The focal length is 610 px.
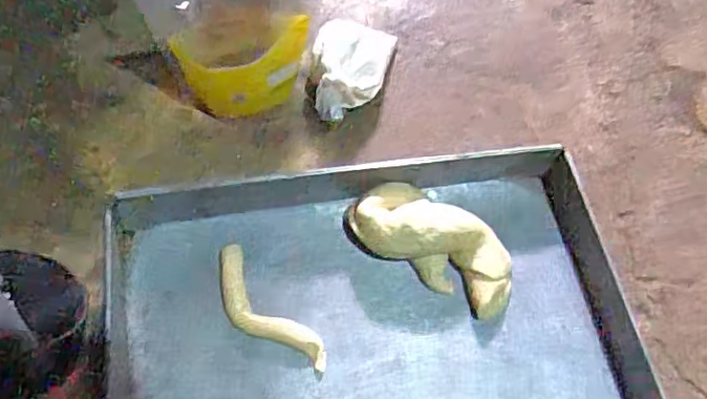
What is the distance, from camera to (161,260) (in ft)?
1.74

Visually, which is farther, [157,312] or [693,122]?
[693,122]

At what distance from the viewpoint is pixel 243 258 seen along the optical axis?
1.761 feet

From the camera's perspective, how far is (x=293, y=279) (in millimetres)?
541

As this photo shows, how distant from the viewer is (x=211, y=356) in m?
0.51

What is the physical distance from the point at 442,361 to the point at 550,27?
1.267ft

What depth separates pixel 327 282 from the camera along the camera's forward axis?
0.54 m

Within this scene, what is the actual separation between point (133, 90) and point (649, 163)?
1.662 feet

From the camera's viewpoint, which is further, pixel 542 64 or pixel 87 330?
pixel 542 64

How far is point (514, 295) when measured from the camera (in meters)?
0.55

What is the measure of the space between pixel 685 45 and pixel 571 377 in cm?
39.0

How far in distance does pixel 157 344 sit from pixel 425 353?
0.739ft

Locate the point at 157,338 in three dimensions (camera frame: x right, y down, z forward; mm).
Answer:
(-164, 116, 513)

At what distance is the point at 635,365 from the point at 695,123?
0.871 ft

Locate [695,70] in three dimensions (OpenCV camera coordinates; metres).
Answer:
(0.363, -0.136, 0.650)

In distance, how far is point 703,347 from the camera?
530 millimetres

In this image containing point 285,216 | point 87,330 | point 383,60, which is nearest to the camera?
point 87,330

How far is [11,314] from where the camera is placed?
0.49 m

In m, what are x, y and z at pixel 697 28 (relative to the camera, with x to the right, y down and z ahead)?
(0.377, -0.187, 0.674)

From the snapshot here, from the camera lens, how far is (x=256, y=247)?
1.792ft

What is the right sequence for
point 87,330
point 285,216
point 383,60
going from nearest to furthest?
1. point 87,330
2. point 285,216
3. point 383,60

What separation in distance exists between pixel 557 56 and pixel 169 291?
0.46 metres

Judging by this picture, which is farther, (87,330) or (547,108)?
(547,108)
